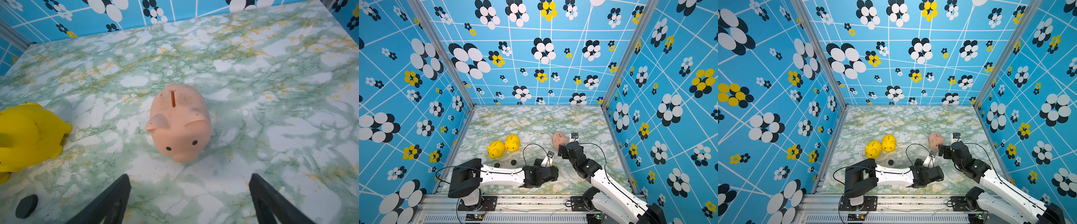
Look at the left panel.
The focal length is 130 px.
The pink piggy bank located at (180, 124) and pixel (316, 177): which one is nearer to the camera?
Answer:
pink piggy bank located at (180, 124)
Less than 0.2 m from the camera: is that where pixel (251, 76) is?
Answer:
No.
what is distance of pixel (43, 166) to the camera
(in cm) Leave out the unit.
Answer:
27.0
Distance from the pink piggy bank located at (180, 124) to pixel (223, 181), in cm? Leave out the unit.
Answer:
12.9
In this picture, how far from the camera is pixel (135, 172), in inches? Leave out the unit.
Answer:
9.3
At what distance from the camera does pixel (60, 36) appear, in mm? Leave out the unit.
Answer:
543
